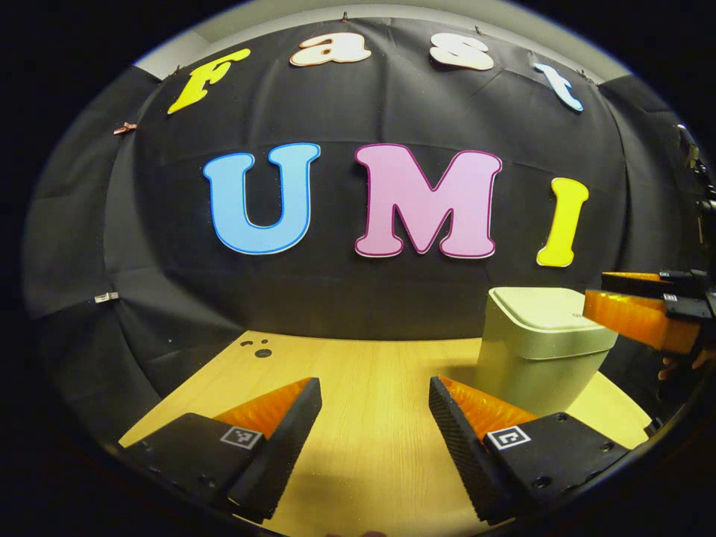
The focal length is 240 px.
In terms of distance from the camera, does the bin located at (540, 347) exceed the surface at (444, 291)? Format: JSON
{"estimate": false}
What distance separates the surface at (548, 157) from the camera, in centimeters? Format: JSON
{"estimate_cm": 40.0}
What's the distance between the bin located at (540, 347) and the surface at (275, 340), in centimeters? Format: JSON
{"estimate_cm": 74.5}
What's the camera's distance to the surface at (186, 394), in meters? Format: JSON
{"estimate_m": 0.398}
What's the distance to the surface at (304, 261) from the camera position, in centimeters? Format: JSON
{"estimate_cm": 59.0}
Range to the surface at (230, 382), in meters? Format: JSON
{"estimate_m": 0.488}
